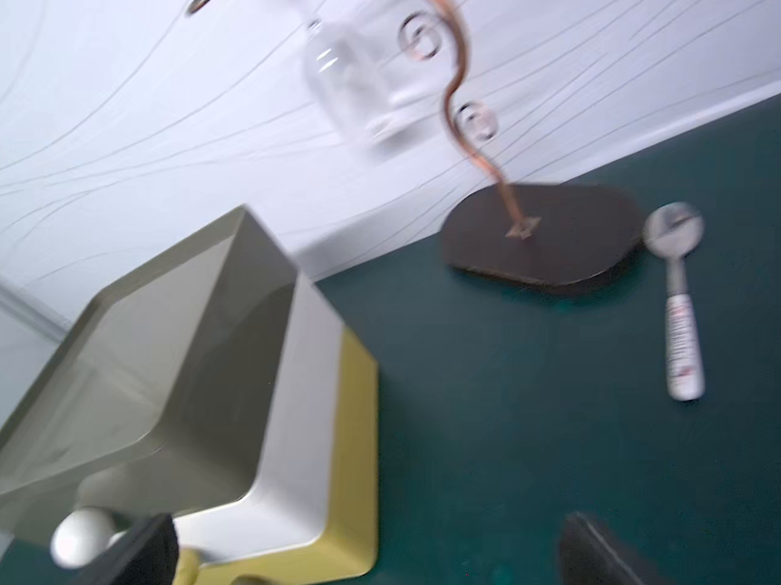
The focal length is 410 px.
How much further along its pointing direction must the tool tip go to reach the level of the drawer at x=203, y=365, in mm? 129 millimeters.
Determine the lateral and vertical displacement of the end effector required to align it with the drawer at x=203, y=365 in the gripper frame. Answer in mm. Left 89 millimeters, down 38 millimeters.
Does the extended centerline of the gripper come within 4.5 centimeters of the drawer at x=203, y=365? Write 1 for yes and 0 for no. 0
